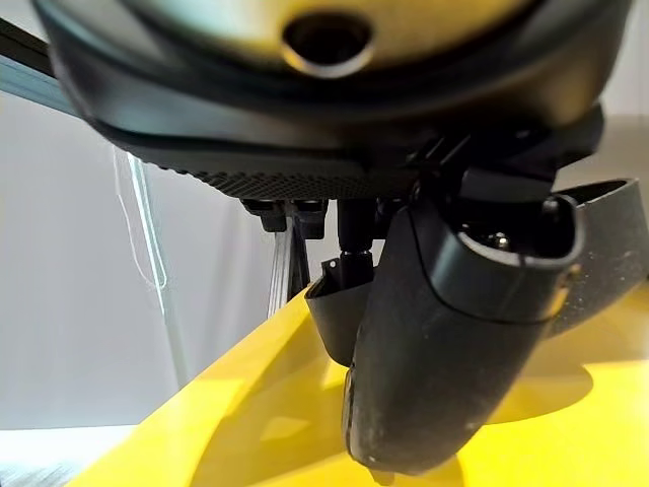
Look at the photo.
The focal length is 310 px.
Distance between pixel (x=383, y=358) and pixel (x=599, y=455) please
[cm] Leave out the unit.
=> 13.0
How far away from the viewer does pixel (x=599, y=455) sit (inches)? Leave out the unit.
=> 5.0
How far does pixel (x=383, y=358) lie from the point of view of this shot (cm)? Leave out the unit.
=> 7.1
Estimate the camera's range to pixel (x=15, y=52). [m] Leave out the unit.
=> 0.141
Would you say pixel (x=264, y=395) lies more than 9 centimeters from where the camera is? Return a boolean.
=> True
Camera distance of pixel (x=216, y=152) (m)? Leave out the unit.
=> 0.060
